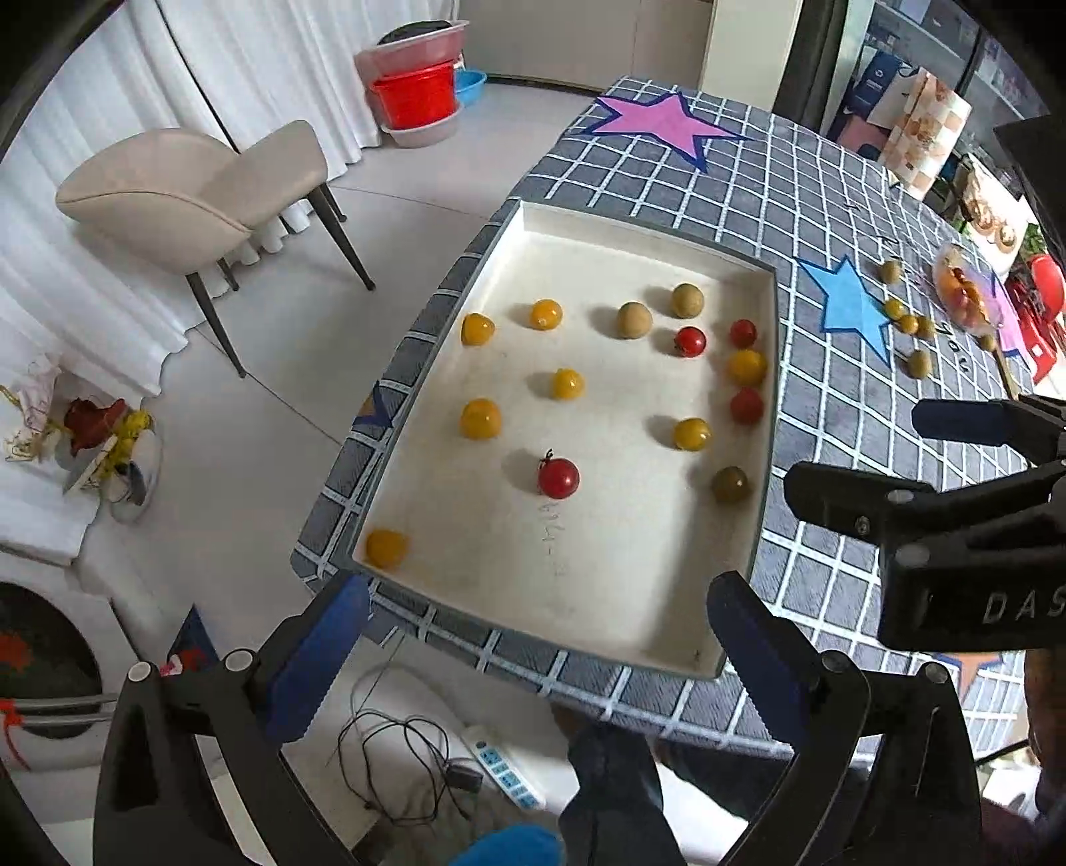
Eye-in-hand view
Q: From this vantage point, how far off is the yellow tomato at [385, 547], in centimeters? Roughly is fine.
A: 22
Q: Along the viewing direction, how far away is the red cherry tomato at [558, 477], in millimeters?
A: 223
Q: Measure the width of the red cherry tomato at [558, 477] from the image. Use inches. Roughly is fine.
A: 1
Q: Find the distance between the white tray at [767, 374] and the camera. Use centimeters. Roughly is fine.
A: 24
